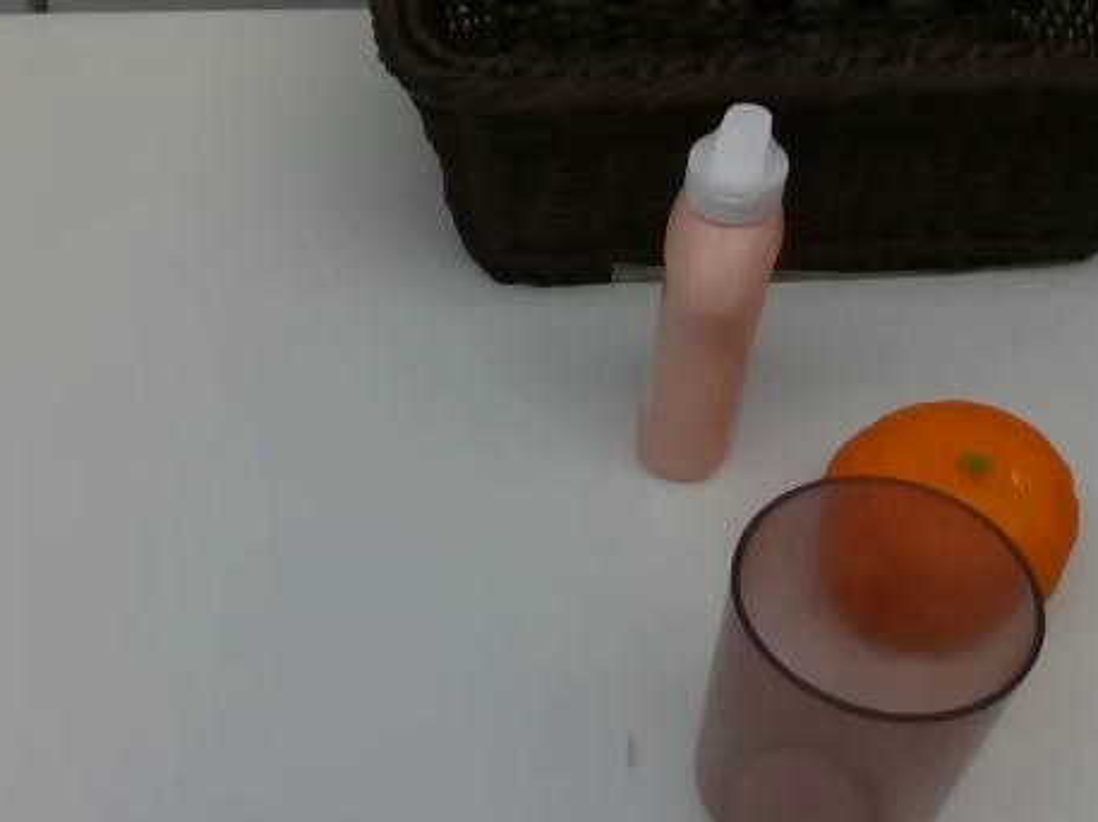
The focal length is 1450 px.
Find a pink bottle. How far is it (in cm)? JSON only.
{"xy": [727, 216], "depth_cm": 41.1}
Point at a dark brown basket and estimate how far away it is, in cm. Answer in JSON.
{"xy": [960, 133], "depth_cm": 47.7}
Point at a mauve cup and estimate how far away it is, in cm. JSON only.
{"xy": [871, 657], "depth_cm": 38.3}
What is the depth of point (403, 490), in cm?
48.5
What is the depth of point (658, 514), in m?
0.479
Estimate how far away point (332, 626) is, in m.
0.453
